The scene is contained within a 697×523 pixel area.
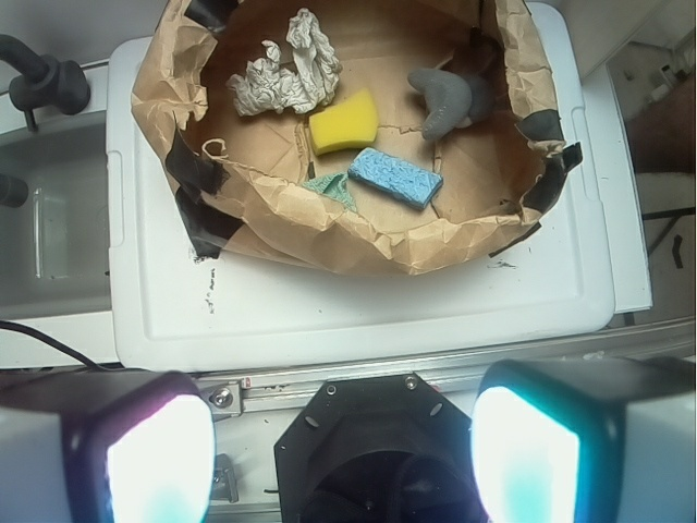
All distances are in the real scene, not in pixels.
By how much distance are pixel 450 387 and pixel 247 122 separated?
276 millimetres

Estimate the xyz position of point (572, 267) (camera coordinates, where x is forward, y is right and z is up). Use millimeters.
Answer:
(291, 201, -1)

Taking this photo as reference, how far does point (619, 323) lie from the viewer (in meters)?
0.291

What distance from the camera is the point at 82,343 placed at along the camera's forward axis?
296 mm

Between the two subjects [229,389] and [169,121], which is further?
[229,389]

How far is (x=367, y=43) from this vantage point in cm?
30.4

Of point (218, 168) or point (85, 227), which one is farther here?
point (85, 227)

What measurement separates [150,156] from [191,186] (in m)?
0.127

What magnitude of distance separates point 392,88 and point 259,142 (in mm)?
123

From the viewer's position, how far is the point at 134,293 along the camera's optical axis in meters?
0.294

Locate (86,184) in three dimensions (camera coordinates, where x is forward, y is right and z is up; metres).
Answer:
(0.309, -0.219, 0.073)

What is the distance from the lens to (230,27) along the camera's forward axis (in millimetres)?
278

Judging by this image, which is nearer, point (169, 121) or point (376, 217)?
point (169, 121)

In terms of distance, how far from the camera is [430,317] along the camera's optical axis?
289 mm

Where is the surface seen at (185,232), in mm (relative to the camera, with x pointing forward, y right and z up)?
(298, -121, 28)

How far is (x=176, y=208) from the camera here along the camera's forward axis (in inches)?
11.79

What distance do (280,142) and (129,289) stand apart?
0.177m

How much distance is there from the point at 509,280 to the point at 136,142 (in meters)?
0.338

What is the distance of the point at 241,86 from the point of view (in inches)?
10.73

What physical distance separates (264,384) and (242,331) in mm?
46

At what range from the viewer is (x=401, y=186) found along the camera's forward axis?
0.282m
